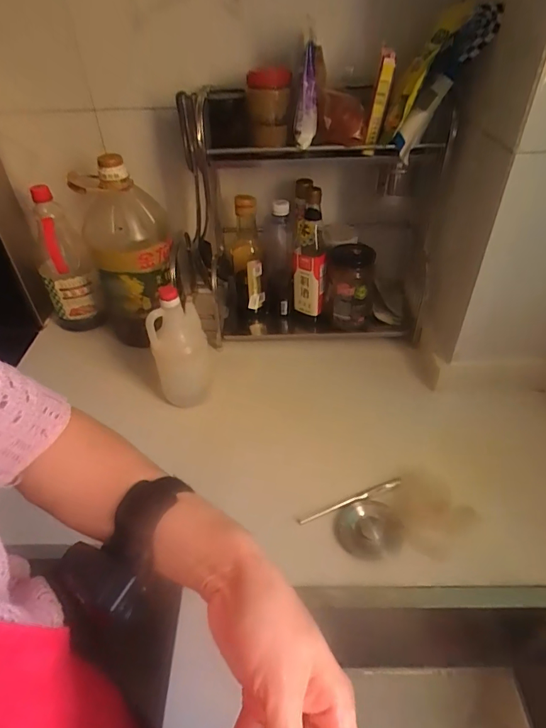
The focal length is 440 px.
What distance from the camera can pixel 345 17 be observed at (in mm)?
584

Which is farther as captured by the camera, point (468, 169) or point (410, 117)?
point (468, 169)

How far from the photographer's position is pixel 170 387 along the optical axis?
0.76m

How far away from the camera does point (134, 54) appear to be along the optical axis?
748 mm

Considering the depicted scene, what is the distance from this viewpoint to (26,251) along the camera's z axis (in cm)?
84.7

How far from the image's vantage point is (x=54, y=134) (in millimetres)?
772

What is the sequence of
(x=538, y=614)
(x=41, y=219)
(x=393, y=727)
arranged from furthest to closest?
(x=41, y=219) > (x=393, y=727) > (x=538, y=614)

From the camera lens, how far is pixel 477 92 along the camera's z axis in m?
0.61

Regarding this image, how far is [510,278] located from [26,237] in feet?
2.83

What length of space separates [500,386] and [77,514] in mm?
699

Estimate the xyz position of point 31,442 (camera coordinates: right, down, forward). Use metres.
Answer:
(-0.183, 0.060, 0.334)

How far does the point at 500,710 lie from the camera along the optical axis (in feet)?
2.00

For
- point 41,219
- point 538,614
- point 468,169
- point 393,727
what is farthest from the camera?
point 41,219

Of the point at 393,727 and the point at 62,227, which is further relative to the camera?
the point at 62,227

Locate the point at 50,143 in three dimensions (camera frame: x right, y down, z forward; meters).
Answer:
(-0.393, -0.391, 0.780)

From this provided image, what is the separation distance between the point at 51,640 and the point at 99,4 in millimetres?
857

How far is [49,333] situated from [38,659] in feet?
2.61

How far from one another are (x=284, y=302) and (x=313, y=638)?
69.4cm

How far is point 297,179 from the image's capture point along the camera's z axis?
2.657 feet

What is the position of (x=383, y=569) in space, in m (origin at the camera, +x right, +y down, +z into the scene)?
(0.140, 0.261, 0.561)

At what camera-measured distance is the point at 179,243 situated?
893 mm

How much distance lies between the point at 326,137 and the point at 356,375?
421 millimetres
